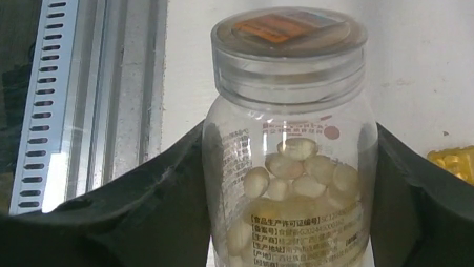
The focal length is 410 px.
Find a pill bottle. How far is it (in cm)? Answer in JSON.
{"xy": [290, 135], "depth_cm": 9.7}
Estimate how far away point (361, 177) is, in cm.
10.9
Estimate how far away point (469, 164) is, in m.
0.295
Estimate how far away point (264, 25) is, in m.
0.105
